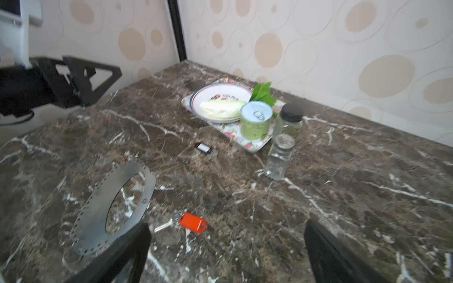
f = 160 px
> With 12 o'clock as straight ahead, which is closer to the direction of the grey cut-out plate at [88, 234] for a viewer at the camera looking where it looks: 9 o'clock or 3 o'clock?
9 o'clock
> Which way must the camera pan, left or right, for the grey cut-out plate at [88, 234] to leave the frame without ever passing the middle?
Right
